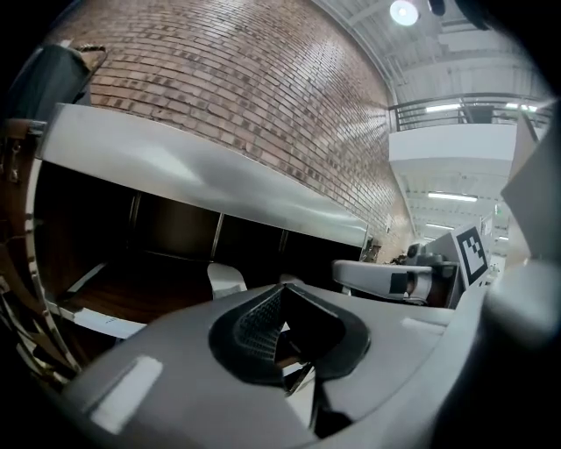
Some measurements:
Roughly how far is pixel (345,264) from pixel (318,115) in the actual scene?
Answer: About 1195 millimetres.
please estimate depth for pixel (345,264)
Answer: Somewhere near 126 millimetres.
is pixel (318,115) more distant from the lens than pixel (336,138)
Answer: No
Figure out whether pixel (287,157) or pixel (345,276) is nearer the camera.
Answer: I'd say pixel (345,276).
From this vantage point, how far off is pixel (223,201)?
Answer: Around 151 millimetres.
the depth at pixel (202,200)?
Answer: I'd estimate 138 millimetres.
